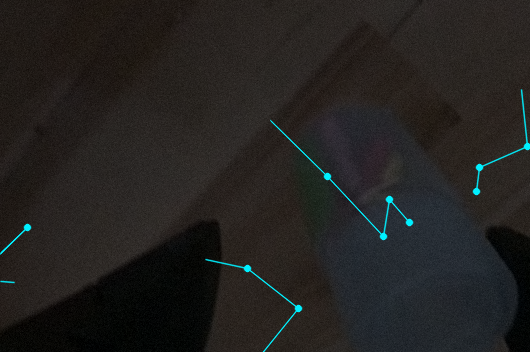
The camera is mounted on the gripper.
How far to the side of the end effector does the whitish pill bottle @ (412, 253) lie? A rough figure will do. right by 6 mm
